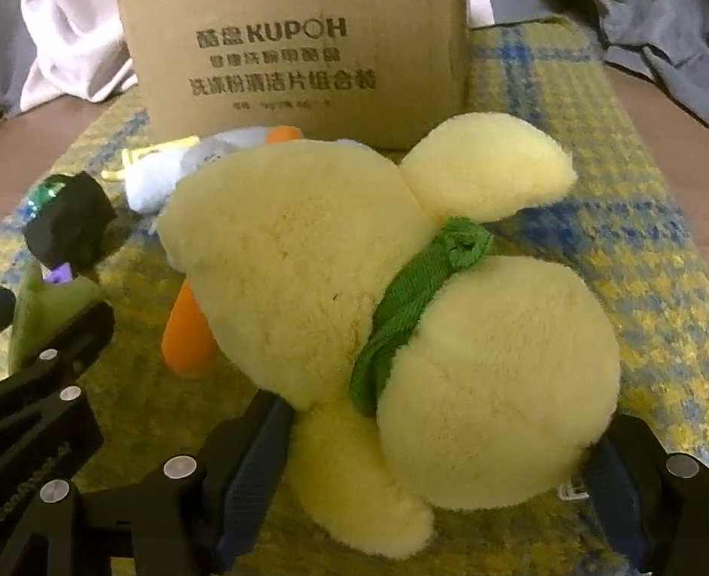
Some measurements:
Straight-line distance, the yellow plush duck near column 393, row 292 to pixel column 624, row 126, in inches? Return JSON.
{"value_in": 11.7}

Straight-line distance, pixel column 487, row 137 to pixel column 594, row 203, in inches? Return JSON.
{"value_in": 6.9}

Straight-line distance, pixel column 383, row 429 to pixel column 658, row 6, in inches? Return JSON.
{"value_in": 18.1}

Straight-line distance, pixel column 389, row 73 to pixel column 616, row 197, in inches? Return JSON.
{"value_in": 6.0}

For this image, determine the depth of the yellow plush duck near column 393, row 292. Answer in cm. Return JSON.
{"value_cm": 9.7}

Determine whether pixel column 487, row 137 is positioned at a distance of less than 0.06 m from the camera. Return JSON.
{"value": false}

